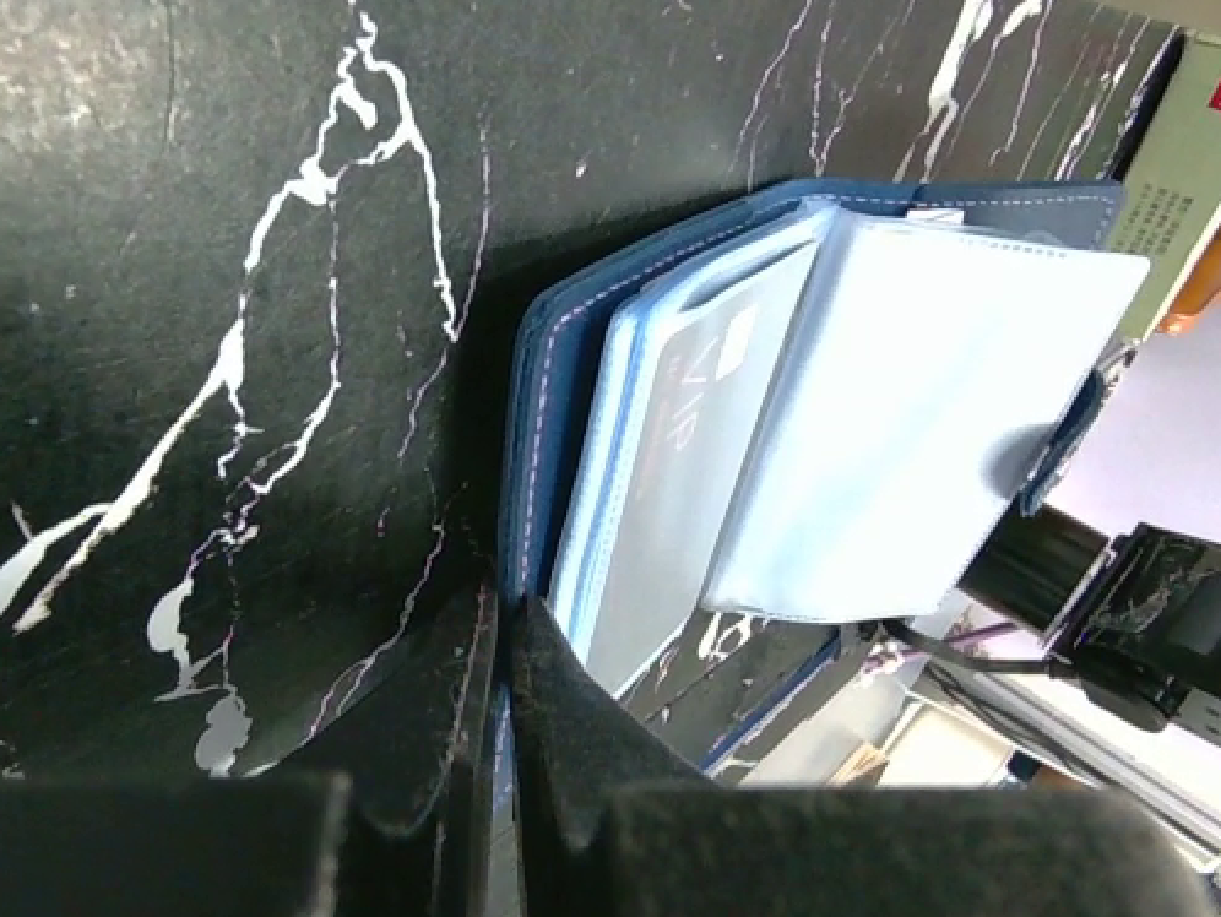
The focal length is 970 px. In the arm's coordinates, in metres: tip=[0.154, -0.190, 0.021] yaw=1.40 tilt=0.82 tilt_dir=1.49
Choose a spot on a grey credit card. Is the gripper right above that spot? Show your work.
Grey credit card: at (724, 342)
Going straight down, the gripper lands at: (466, 576)
Offset right in the picture: about 0.044 m
Offset up in the picture: about 0.030 m
Picture right, in the arm's axes = (cos(yaw), sin(yaw)) = (cos(1.40), sin(1.40)) = (0.170, 0.985)
Picture up, in the arm's axes = (-sin(yaw), cos(yaw)) = (-0.985, 0.170)
Move = offset right * picture right + offset up * picture up = 0.044 * (0.170, 0.985) + 0.030 * (-0.985, 0.170) = (-0.022, 0.048) m
Target = tip + move = (0.154, -0.190) + (-0.022, 0.048) = (0.132, -0.142) m
Length of the move = sqrt((-0.022)^2 + 0.048^2) = 0.053 m
Lined up (within 0.02 m)? 0.053 >= 0.02, so no
